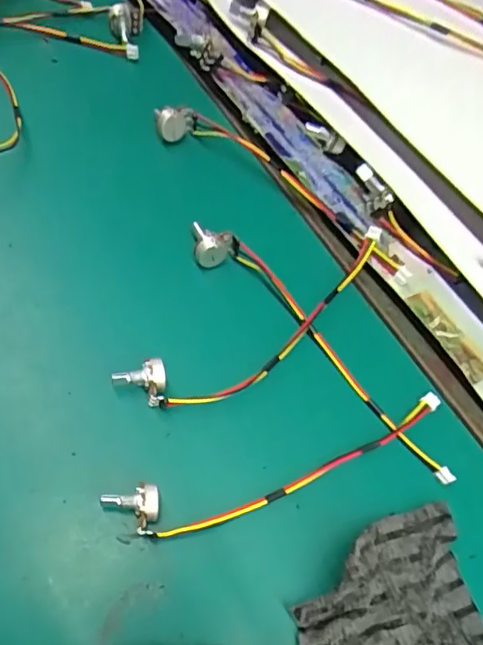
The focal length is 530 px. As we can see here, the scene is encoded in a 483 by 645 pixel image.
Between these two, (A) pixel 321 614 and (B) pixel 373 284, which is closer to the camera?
(A) pixel 321 614

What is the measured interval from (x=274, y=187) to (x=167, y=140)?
69 mm

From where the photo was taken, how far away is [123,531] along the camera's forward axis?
8.45 inches

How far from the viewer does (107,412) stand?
24.5 centimetres

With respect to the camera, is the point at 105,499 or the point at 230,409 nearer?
the point at 105,499

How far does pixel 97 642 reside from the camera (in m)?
0.190

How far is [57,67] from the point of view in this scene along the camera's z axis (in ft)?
1.187

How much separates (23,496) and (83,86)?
26.7cm

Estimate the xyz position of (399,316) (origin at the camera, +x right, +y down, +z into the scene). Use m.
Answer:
(0.079, 0.000, 0.293)

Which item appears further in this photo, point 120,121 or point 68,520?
point 120,121

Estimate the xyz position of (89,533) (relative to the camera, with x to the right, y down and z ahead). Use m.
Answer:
(-0.066, 0.091, 0.211)

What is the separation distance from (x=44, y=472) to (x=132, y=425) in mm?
46

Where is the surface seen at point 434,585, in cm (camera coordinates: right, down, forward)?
(7.9, 11.0, 21.9)

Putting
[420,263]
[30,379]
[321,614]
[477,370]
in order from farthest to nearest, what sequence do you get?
[420,263] → [477,370] → [30,379] → [321,614]

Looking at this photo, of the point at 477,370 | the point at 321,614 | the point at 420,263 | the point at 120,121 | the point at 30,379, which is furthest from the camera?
the point at 120,121

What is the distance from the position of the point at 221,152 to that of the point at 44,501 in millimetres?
217

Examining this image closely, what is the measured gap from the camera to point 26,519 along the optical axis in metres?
0.210

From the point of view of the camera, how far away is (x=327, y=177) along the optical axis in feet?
1.069

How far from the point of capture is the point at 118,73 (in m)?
0.358

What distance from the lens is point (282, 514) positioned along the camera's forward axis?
0.230m

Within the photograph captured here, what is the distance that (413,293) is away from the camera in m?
0.291

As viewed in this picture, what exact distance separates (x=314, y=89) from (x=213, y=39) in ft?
0.218

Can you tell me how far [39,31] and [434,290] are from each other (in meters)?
0.303
